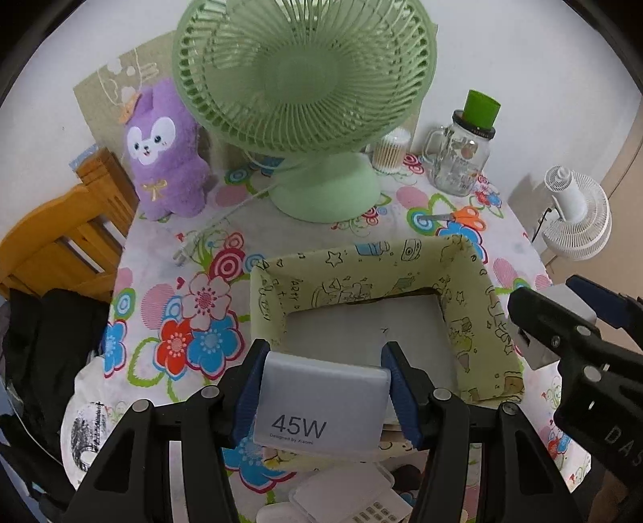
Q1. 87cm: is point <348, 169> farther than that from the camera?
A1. No.

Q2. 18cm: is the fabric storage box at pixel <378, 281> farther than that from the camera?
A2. Yes.

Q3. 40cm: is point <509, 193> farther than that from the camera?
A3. Yes.

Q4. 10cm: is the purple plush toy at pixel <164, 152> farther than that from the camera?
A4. Yes.

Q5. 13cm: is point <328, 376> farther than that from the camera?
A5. No.

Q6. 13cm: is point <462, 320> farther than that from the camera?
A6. Yes.

